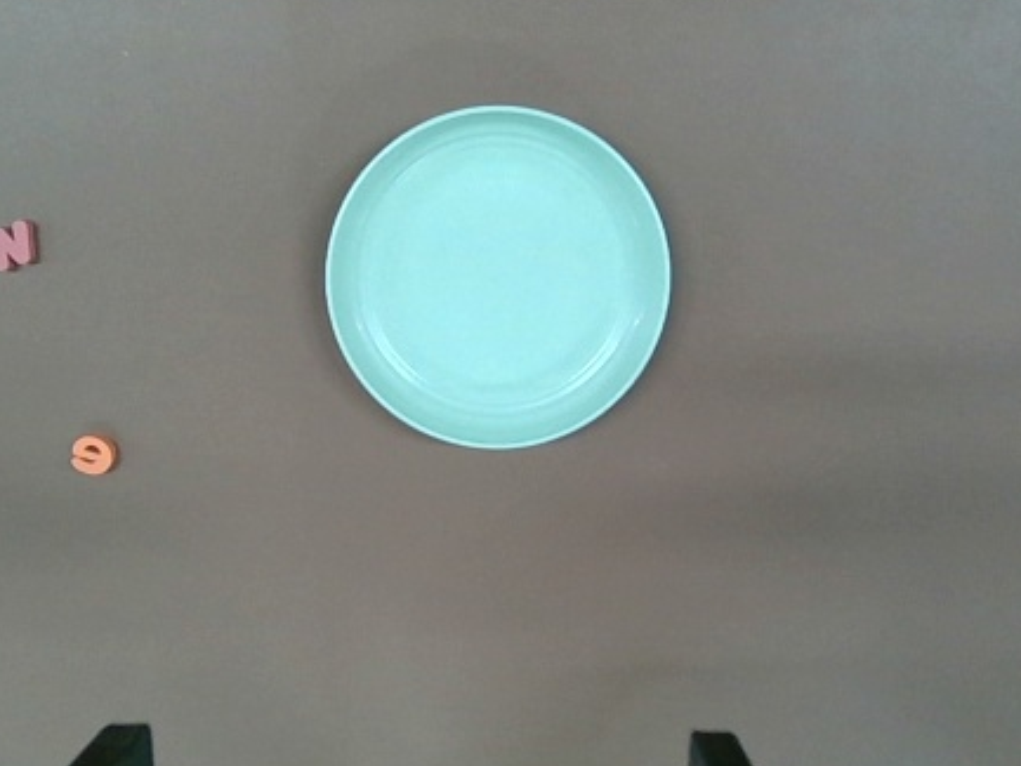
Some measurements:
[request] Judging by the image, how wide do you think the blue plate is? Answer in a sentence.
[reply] The true width of the blue plate is 19.7 centimetres.
